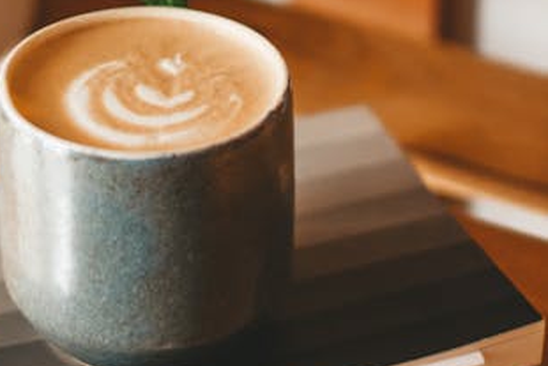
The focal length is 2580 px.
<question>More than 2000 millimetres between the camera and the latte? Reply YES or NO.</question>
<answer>NO</answer>
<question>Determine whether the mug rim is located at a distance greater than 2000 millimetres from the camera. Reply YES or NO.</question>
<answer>NO</answer>
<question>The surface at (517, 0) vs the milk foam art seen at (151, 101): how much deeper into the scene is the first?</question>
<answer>214 millimetres</answer>
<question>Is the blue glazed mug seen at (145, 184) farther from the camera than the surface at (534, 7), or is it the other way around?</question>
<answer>The surface at (534, 7)</answer>
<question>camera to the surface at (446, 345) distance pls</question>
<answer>742 millimetres</answer>
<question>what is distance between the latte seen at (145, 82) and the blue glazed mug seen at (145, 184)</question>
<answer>49 millimetres</answer>
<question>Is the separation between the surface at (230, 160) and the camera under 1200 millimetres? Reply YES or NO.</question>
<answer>YES</answer>
